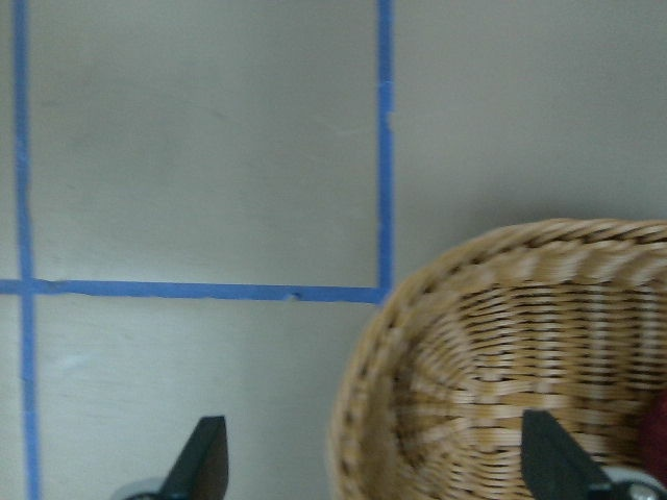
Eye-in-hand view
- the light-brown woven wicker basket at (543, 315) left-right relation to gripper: right
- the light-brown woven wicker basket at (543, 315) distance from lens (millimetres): 295
